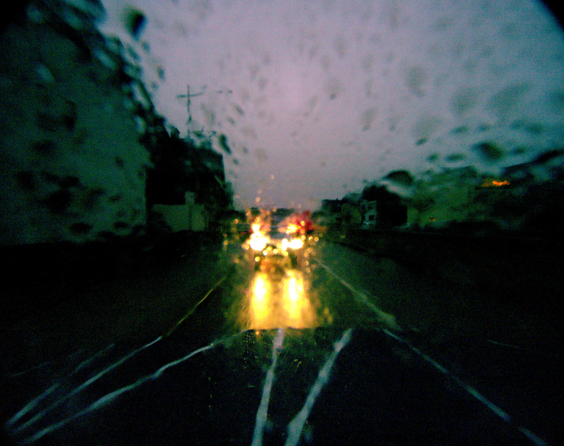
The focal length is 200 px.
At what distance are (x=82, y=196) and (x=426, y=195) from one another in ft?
124

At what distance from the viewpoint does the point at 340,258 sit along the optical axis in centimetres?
979

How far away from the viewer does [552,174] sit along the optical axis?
18934 mm

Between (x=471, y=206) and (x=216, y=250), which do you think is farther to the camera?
(x=471, y=206)

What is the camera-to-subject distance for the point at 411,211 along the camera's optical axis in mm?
33879

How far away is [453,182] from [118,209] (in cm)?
3495

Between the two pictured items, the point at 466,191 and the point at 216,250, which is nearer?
the point at 216,250

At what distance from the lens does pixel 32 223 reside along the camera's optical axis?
20.9 feet

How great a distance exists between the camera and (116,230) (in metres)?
9.54

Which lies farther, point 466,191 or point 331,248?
point 466,191

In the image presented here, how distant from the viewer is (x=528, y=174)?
20433mm

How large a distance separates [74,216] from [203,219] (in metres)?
12.1

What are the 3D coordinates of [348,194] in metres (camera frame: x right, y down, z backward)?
(19.73, -8.33, -60.66)

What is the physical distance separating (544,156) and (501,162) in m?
3.28

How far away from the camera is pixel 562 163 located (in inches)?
789

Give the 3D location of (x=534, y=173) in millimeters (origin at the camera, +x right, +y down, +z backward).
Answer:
(27047, -5262, -21882)

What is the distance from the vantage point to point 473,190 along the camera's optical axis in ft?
81.3

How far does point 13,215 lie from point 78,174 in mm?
2513

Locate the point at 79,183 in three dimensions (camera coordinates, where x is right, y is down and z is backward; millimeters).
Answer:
(-7793, -1481, -7845)

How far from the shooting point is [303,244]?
54.0 feet

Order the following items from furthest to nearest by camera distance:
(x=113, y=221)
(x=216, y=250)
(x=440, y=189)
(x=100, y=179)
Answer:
(x=440, y=189), (x=216, y=250), (x=113, y=221), (x=100, y=179)

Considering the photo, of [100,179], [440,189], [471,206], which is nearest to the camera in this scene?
[100,179]

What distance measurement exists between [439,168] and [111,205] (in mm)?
36826
